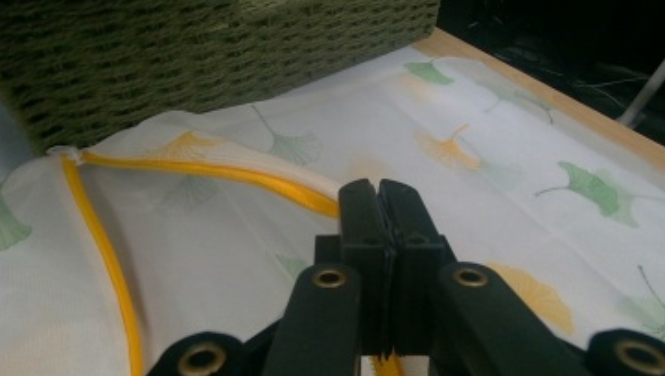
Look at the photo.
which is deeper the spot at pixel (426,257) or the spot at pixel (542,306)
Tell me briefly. Looks like the spot at pixel (542,306).
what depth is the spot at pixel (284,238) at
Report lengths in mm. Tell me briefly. Maybe 245 millimetres.
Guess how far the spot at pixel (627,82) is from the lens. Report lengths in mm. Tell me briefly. 1481 millimetres.
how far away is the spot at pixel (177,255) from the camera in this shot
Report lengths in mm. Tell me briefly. 232 millimetres, roughly.
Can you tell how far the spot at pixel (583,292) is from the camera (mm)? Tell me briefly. Somewhere near 235 millimetres.
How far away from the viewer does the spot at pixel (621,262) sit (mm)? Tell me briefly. I'd say 252 millimetres.
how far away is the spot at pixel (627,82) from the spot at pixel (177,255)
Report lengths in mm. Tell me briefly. Roughly 1790 millimetres.
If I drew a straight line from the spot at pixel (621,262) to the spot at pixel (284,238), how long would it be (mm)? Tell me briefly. approx 216 millimetres
